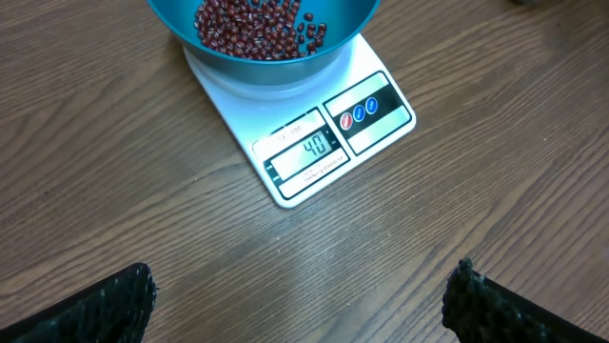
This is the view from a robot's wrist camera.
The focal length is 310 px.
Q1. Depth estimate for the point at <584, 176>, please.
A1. 30.9 cm

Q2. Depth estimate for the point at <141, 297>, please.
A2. 9.0 cm

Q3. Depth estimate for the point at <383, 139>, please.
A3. 27.9 cm

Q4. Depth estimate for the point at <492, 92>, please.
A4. 31.9 cm

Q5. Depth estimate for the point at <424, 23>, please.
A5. 33.1 cm

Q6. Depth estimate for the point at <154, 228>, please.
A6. 25.5 cm

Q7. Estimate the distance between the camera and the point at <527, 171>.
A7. 30.3 cm

